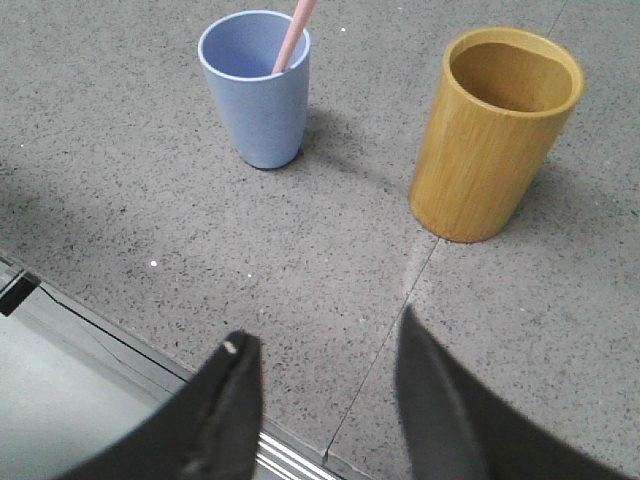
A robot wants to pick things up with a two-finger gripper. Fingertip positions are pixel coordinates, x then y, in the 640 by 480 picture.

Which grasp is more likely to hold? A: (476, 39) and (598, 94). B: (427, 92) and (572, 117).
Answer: B

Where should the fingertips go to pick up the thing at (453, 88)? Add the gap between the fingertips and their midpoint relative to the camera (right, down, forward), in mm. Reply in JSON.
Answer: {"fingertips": [[430, 85], [572, 125]], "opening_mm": 90, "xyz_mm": [115, -78, 314]}

